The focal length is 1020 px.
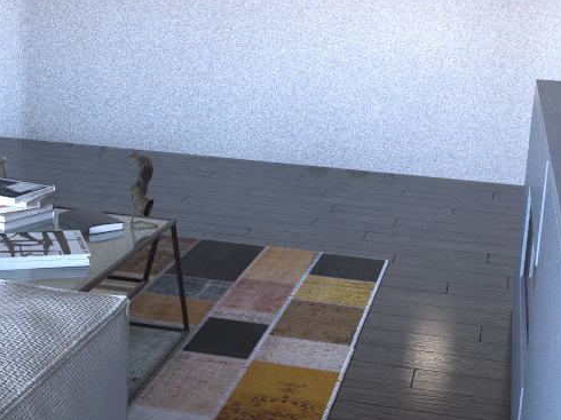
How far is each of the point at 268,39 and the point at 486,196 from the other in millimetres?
1542

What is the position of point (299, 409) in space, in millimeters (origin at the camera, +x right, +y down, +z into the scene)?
(52, 550, 2825)

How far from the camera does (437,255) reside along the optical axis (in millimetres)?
4346

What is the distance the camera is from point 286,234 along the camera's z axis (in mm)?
4554

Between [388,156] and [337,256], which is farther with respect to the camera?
[388,156]

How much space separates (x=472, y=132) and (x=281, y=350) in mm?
2890

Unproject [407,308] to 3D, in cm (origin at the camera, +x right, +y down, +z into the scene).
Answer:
(46, 35, 369)

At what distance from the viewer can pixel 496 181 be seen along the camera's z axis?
5.78 meters

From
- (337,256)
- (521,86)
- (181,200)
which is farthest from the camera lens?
(521,86)

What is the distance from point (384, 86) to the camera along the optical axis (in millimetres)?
5794

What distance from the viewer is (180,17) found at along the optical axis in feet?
19.5

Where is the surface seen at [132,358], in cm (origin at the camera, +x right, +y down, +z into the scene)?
(-45, 45, 310)

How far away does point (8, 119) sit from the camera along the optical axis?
6.36 m

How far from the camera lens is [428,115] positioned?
578 cm

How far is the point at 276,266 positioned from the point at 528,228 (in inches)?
46.7

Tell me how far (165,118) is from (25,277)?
364 centimetres

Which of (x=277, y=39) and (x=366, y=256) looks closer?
(x=366, y=256)

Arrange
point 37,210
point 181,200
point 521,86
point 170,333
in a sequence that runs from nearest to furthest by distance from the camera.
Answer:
point 37,210, point 170,333, point 181,200, point 521,86

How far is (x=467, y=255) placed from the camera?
4368mm

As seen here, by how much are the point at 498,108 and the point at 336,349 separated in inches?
111

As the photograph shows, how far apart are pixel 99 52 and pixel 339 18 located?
58.6 inches

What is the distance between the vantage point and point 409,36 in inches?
224

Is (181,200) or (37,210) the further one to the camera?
(181,200)
